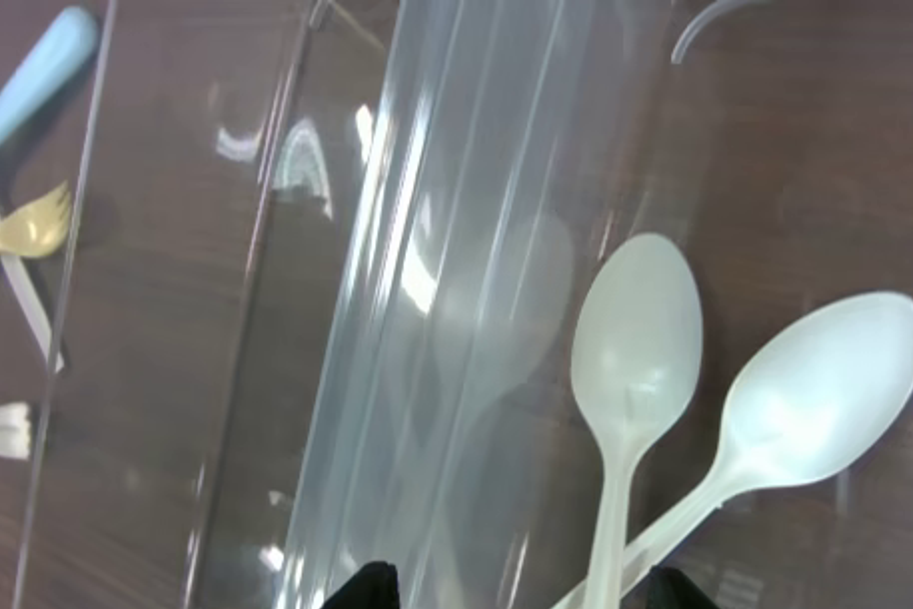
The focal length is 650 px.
The side of the image the white spoon at (x=822, y=388) must move toward to reach the pale blue utensil at (x=62, y=48) is the left.
In the image, the sideways direction away from the yellow spoon at (x=28, y=236) for the gripper is right.
Sliding the pale blue utensil at (x=62, y=48) over to the yellow spoon at (x=28, y=236) would move it in the image in this vertical direction: down.
Looking at the image, the white spoon at (x=822, y=388) is positioned relative to the pale blue utensil at (x=62, y=48) in this vertical direction: down.
The depth of the white spoon at (x=822, y=388) relative to the yellow spoon at (x=28, y=236), from the camera's perspective: closer.
